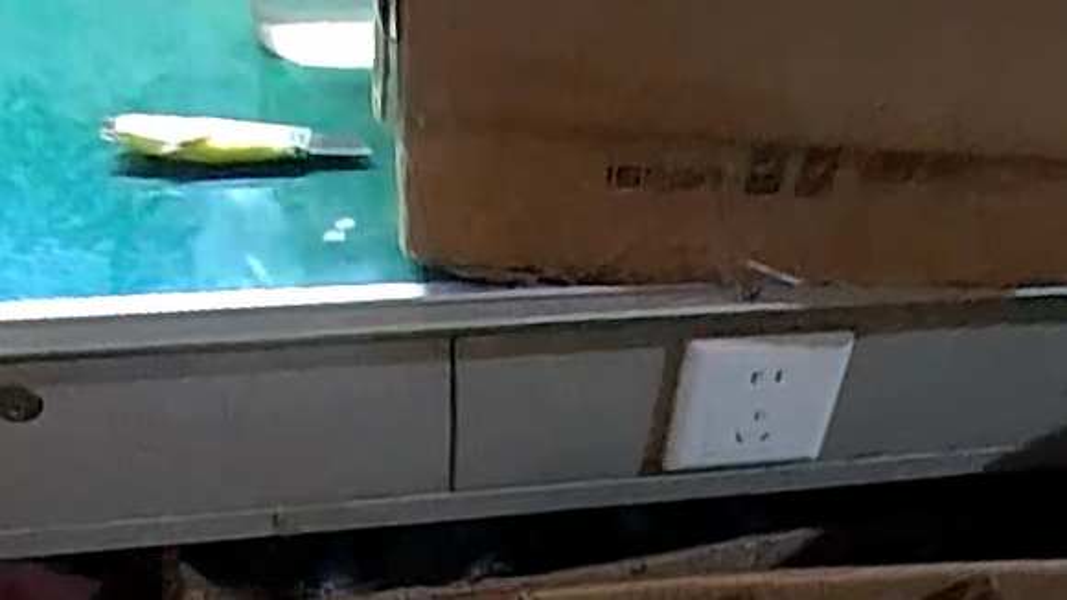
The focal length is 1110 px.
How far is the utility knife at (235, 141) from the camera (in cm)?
51.5
